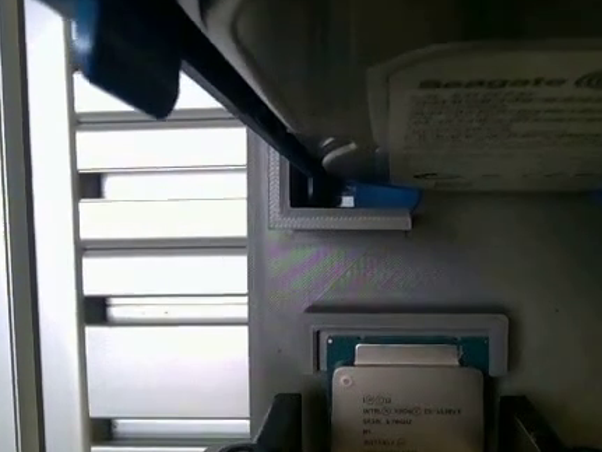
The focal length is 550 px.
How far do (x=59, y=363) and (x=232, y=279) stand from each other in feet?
0.210

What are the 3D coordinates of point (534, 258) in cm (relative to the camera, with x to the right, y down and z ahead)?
(6.8, 0.9, 15.4)

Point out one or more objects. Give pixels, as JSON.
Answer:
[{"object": "hard drive", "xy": [581, 107]}]

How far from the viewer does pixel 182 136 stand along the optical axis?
0.579 ft

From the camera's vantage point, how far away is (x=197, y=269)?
0.176 meters

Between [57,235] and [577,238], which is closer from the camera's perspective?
[577,238]

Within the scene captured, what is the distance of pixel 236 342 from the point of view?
0.173m

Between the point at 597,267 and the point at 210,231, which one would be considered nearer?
the point at 597,267

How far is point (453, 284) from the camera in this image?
0.517 ft

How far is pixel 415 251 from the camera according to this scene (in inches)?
6.27

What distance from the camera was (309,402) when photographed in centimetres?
16.3

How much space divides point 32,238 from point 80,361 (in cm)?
4.3

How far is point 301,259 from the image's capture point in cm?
16.5

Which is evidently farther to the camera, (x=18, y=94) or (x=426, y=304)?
(x=18, y=94)

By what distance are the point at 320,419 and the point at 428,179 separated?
8.2 centimetres

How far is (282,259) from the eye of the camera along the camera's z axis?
16.6 cm

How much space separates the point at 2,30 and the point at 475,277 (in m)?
0.166

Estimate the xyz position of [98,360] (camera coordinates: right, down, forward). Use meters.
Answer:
(-0.065, 0.043, 0.181)
